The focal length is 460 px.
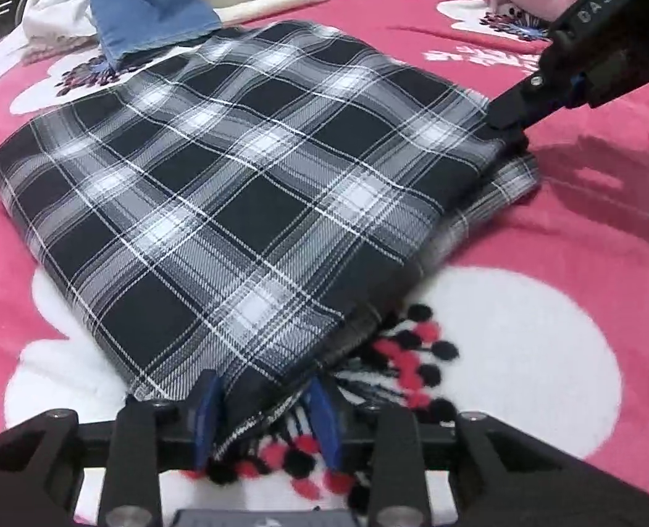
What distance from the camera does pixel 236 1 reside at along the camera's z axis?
1.588ft

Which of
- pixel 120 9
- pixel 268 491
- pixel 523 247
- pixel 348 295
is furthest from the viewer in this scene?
pixel 120 9

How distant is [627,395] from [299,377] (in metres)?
0.14

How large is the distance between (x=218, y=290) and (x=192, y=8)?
1.369 feet

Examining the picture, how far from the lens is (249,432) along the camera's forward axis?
15.5 cm

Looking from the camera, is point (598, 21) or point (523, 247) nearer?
point (598, 21)

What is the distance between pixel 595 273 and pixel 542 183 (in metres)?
0.07

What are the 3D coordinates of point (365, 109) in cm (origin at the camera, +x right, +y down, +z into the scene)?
(2.1, -7.5, 21.7)

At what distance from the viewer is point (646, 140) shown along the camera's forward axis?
0.938ft

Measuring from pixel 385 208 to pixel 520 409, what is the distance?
0.316 ft

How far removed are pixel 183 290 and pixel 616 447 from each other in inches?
7.19

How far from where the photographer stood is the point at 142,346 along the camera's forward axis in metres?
0.16

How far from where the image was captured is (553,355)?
172mm

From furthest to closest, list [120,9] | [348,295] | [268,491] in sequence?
[120,9], [348,295], [268,491]

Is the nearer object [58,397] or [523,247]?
[58,397]

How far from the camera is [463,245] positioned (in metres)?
0.21

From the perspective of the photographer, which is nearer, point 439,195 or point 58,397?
point 58,397

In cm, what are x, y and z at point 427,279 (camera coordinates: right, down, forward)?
(4.6, 0.7, 20.3)

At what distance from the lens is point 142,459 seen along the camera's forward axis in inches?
2.89

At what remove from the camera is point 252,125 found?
223 mm

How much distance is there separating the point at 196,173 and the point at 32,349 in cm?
11.4

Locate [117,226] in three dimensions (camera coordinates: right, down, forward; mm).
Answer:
(-94, -17, 196)

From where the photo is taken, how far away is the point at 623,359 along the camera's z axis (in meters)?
0.17
